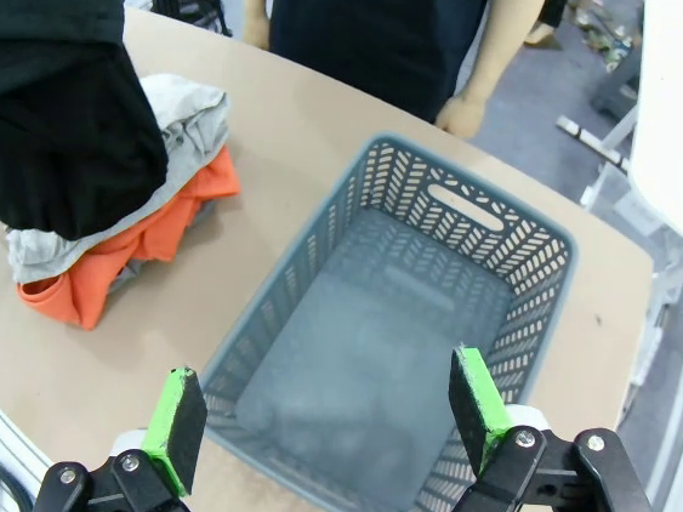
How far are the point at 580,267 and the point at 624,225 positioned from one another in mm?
1370

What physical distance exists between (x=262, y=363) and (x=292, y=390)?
4.0 centimetres

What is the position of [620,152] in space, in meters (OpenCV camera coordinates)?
(1.296, -0.492, 1.737)

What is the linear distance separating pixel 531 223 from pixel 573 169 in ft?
5.120

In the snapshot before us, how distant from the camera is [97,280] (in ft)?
1.292

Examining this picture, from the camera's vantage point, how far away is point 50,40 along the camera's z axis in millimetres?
162

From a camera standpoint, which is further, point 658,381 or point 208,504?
point 658,381

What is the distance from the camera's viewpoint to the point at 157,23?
62.1 cm

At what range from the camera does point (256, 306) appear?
12.80 inches

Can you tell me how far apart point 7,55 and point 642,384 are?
5.868ft

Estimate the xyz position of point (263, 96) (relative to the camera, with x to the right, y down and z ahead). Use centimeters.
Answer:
(-10.5, -21.5, 56.5)

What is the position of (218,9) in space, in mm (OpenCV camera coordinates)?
(-498, -998, 1550)

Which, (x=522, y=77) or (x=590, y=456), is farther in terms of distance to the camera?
(x=522, y=77)

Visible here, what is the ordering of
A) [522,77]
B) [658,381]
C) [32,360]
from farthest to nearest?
[522,77] → [658,381] → [32,360]

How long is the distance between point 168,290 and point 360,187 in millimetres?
231

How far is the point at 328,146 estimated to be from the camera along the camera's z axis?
0.538m

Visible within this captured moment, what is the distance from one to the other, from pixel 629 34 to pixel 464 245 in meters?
2.691

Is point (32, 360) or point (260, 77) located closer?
point (32, 360)

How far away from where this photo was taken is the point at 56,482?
7.6cm

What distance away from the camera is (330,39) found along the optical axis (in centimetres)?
61.7

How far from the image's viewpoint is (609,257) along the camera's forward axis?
507mm

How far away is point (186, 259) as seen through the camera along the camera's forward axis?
0.466 meters

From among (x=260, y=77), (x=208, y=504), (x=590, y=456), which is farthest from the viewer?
(x=260, y=77)
